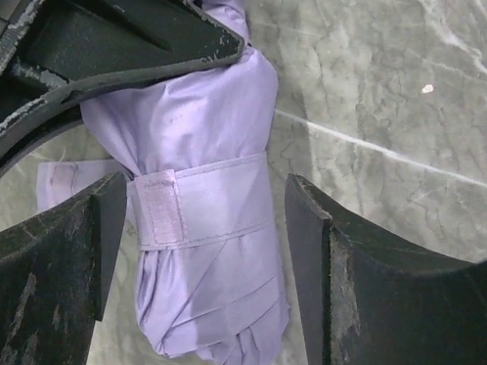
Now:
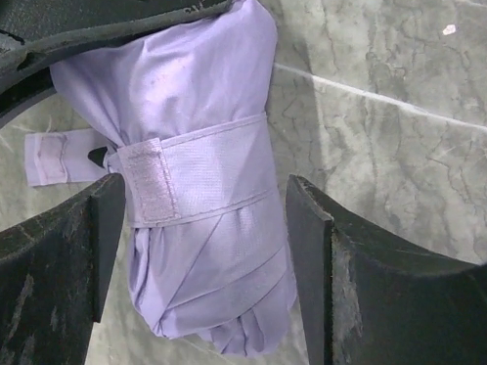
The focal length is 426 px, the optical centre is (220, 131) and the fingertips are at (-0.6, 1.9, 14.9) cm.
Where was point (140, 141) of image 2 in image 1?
[156, 171]
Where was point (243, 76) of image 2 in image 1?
[248, 119]
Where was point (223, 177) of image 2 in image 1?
[228, 207]
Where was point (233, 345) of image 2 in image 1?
[231, 361]
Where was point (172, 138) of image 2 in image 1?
[185, 170]
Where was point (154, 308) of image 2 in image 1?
[158, 326]
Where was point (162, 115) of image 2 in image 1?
[178, 150]
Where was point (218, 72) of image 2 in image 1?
[228, 115]
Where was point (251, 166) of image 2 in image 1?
[253, 199]
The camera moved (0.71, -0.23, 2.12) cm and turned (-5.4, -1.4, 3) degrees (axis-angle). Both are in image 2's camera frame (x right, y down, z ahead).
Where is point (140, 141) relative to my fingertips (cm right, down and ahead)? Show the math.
Same point in image 1: (156, 171)
Lens distortion: small
With the camera's turn undone = (156, 171) rotated by (5.4, 1.4, -3) degrees = (168, 134)
Parallax in x = 168 − 140 = 28 px
Pixels from centre = 168 − 220 = -52 px
Depth = (focal length × move right − pixels from centre × move ahead) ÷ parallax = (426 × 0.71 − (-52) × 2.12) ÷ 28 = (302.46 − (-110.24)) ÷ 28 = 412.7 ÷ 28 = 14.7 cm
Right of the camera = (x − centre x) × depth ÷ focal length = (140 − 220) × 14.7 ÷ 426 = -2.8 cm
Down from the camera = (y − centre y) × depth ÷ focal length = (141 − 131) × 14.7 ÷ 426 = 0.3 cm
Offset = (right, down, depth) − fingertips = (-2.8, 0.3, 14.7) − (-0.6, 1.9, 14.9) = (-2.2, -1.6, -0.2) cm
If I closed now, would that point be between the fingertips? maybe
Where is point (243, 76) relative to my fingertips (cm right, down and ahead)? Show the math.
Same point in image 1: (248, 119)
Lens distortion: small
With the camera's turn undone = (248, 119) rotated by (5.4, 1.4, -3) degrees = (257, 77)
Parallax in x = 257 − 243 = 14 px
Pixels from centre = 257 − 220 = 37 px
Depth = (focal length × move right − pixels from centre × move ahead) ÷ parallax = (426 × 0.71 − 37 × 2.12) ÷ 14 = (302.46 − 78.44) ÷ 14 = 224.02 ÷ 14 = 16.0 cm
Right of the camera = (x − centre x) × depth ÷ focal length = (243 − 220) × 16.0 ÷ 426 = 0.9 cm
Down from the camera = (y − centre y) × depth ÷ focal length = (76 − 131) × 16.0 ÷ 426 = -2.1 cm
Offset = (right, down, depth) − fingertips = (0.9, -2.1, 16.0) − (-0.6, 1.9, 14.9) = (1.5, -4.0, 1.1) cm
If I closed now, would that point be between the fingertips? no
